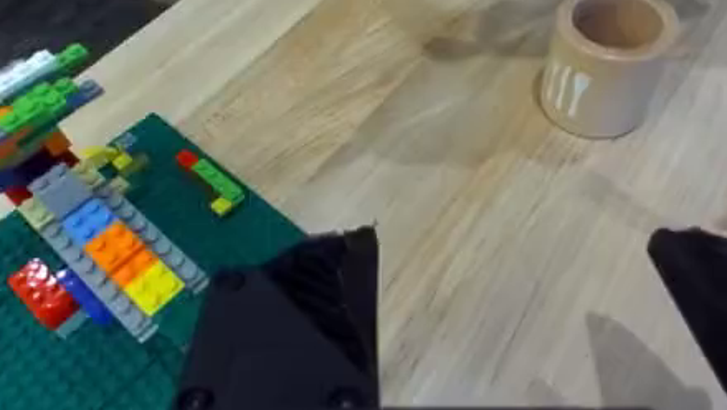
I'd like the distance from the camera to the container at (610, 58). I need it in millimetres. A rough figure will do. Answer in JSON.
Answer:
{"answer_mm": 279}
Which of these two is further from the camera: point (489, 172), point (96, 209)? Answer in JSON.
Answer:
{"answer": "point (489, 172)"}
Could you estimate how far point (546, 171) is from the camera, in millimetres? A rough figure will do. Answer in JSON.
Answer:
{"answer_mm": 316}
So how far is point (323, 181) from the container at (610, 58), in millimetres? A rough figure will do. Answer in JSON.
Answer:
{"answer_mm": 155}
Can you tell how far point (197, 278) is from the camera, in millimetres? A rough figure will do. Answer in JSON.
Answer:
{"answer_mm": 223}
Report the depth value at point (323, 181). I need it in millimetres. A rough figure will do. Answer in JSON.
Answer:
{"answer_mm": 324}
